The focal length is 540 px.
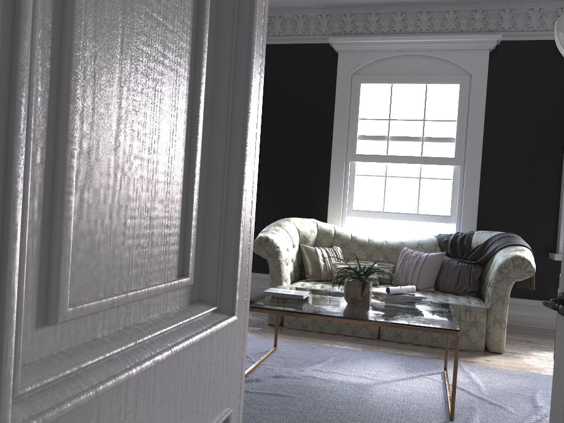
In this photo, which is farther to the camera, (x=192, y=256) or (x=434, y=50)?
(x=434, y=50)

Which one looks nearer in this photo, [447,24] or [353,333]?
[353,333]

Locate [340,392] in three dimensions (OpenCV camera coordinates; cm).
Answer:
(40, 124, 370)

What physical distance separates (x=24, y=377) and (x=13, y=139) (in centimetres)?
21

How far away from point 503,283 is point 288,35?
169 inches

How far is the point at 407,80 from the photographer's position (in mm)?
6889

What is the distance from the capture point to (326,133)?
7254 mm

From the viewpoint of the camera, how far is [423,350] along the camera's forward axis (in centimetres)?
505

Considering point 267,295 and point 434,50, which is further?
point 434,50

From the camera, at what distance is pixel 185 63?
775 millimetres

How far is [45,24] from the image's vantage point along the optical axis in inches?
19.4

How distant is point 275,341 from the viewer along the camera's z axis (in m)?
4.71

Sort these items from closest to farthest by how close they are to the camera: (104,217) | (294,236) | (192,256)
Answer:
(104,217)
(192,256)
(294,236)

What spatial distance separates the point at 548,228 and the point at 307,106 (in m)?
3.38

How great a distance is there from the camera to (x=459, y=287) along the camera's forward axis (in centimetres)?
570

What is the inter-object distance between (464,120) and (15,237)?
22.5 feet

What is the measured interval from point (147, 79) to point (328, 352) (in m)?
4.33

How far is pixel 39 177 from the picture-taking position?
19.5 inches

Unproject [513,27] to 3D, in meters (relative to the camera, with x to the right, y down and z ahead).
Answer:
(2.80, -2.22, 6.64)

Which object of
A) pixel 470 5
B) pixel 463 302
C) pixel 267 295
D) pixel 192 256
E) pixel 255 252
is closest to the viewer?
pixel 192 256

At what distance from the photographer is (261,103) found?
1005 millimetres

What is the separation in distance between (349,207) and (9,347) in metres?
6.79

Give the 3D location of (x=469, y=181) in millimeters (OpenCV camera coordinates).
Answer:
(2286, -367, 6660)
